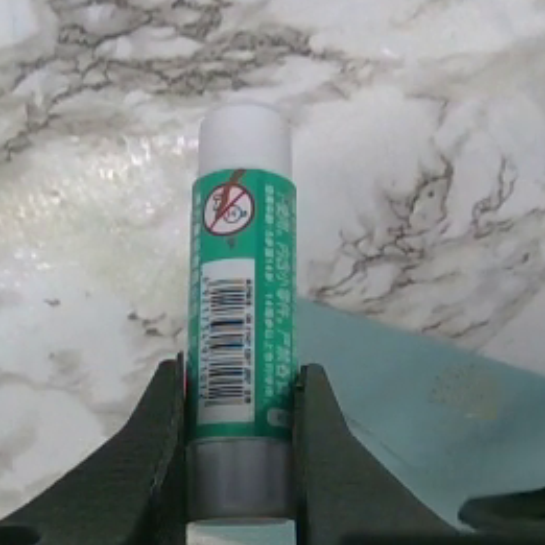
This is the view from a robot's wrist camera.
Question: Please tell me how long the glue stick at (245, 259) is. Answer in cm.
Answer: 7.3 cm

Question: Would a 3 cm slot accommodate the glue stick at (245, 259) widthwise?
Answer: yes

